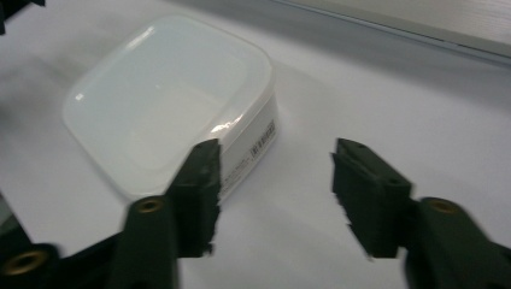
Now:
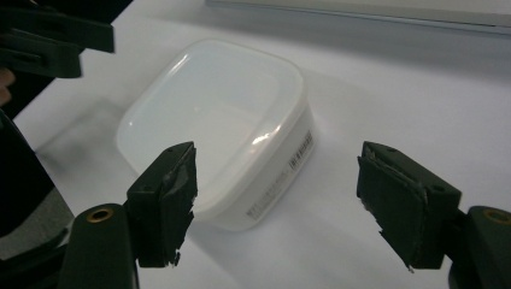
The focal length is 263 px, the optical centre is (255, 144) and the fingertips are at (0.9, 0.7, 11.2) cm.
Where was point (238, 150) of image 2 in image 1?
[198, 134]
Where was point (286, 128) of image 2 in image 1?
[249, 116]
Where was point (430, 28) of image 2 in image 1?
[391, 35]
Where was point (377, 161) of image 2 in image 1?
[346, 157]
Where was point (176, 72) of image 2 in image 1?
[138, 45]
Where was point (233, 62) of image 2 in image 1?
[201, 42]
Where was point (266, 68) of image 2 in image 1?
[235, 53]
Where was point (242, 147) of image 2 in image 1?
[203, 132]
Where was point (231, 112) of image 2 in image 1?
[194, 95]
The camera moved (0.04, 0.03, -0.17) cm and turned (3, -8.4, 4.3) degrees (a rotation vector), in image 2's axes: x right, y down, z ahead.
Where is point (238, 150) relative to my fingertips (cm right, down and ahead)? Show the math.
Same point in image 1: (198, 134)
Lens distortion: small
Without the rotation = (198, 134) rotated by (-3, 8.4, -4.3) degrees = (237, 151)
Parallax in x = 237 - 238 = -1 px, too small to triangulate
Estimated depth ~ 14.3 cm
Right of the camera = (x - centre x) * depth / focal length = (238 - 255) * 14.3 / 263 = -0.9 cm
Down from the camera = (y - centre y) * depth / focal length = (150 - 144) * 14.3 / 263 = 0.3 cm
From the fingertips = (right, down, depth) - fingertips = (-0.9, 0.3, 14.3) - (0.9, 0.7, 11.2) = (-1.8, -0.4, 3.1) cm
Would closing now pinch that exact spot? no
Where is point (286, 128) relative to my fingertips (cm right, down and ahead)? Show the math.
Same point in image 1: (249, 116)
Lens distortion: small
Without the rotation = (249, 116) rotated by (-3, 8.4, -4.3) degrees = (286, 129)
Parallax in y = 129 - 128 = 1 px, too small to triangulate
Estimated depth ~ 14.3 cm
Right of the camera = (x - centre x) * depth / focal length = (286 - 255) * 14.3 / 263 = 1.7 cm
Down from the camera = (y - centre y) * depth / focal length = (128 - 144) * 14.3 / 263 = -0.9 cm
From the fingertips = (right, down, depth) - fingertips = (1.7, -0.9, 14.3) - (0.9, 0.7, 11.2) = (0.8, -1.6, 3.1) cm
Would closing now pinch that exact spot? no
